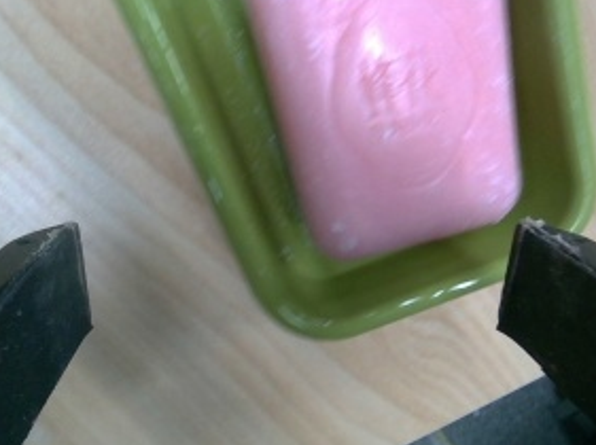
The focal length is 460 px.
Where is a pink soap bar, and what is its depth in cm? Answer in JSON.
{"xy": [389, 102], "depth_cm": 10.0}
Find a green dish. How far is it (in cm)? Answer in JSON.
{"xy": [244, 238], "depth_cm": 11.7}
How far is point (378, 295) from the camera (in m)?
0.135
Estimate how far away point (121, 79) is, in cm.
13.5
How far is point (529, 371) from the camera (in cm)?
18.0
